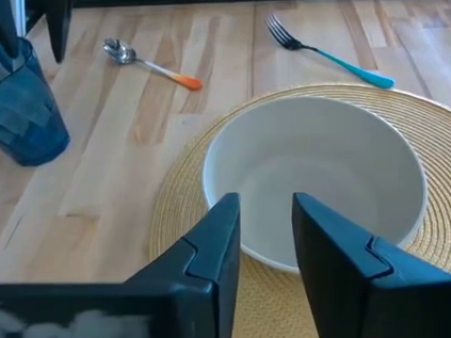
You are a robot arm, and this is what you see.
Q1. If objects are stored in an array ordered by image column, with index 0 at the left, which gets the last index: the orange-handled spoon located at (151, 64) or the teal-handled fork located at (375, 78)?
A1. the teal-handled fork

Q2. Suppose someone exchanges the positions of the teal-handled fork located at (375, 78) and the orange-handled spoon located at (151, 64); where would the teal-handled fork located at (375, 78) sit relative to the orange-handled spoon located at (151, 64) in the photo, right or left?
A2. left

